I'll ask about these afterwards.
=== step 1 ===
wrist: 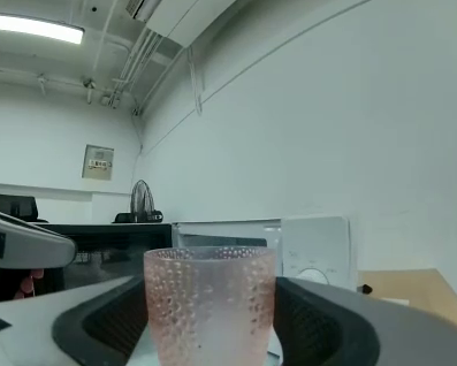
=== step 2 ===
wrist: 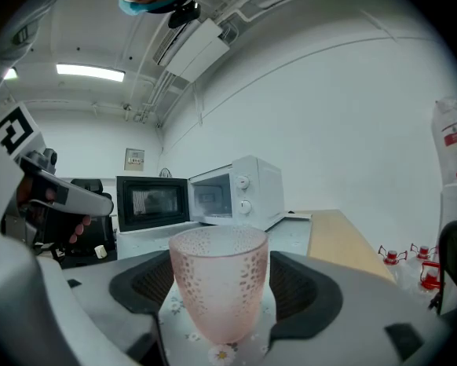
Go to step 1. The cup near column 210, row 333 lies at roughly 0.056 metres from the camera.
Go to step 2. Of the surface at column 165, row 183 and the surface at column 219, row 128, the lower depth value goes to the surface at column 165, row 183.
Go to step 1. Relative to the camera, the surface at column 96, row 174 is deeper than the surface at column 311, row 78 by 1.361 metres.
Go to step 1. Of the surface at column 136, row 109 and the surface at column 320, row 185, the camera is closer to the surface at column 320, row 185.
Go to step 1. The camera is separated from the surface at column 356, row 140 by 0.704 metres.
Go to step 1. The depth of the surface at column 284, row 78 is 0.999 metres.
